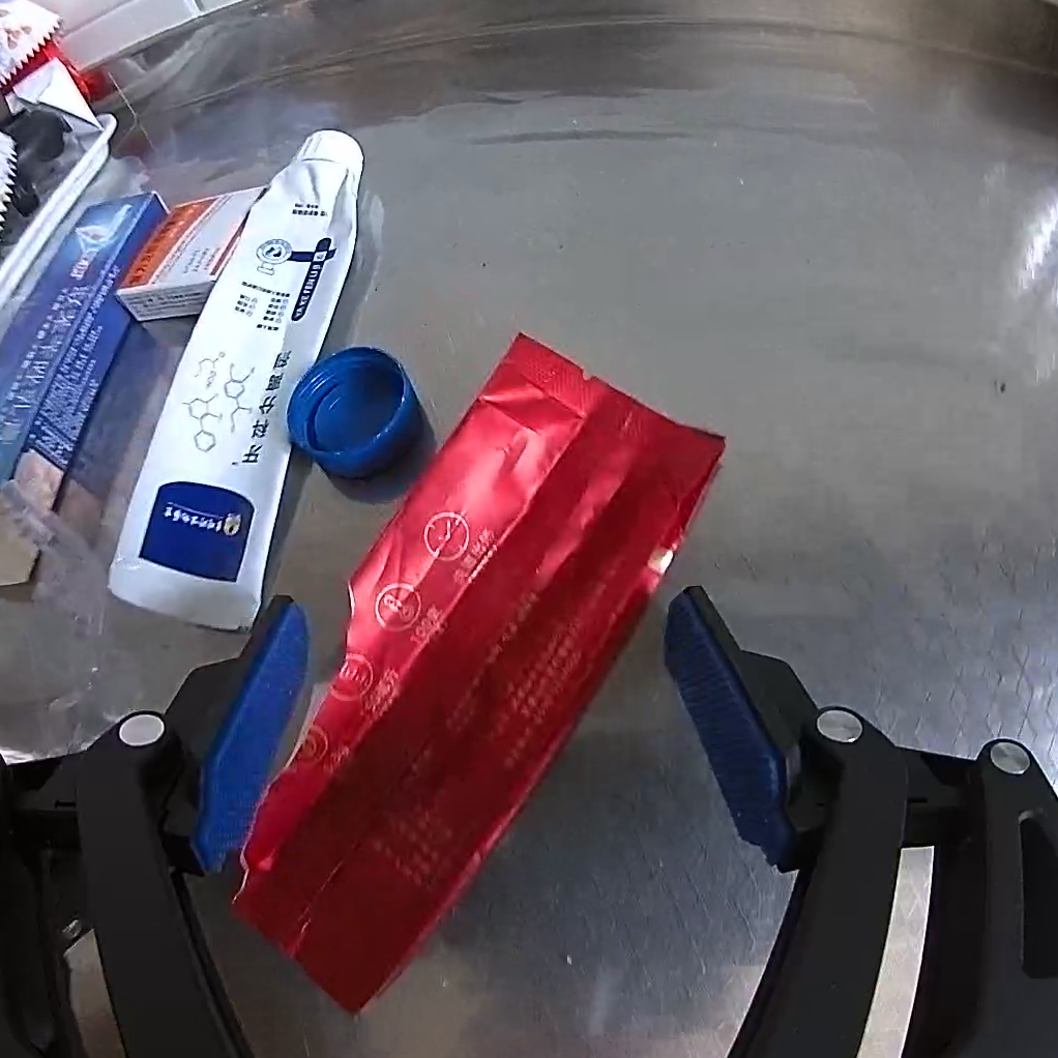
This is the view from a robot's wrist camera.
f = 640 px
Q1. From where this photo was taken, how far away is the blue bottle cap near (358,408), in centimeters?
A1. about 15.4 centimeters

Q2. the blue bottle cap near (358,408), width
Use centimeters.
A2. about 3.2 centimeters

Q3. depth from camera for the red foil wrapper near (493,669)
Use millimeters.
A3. about 116 millimeters

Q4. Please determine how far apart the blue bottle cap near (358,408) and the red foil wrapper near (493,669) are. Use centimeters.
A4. about 7.2 centimeters

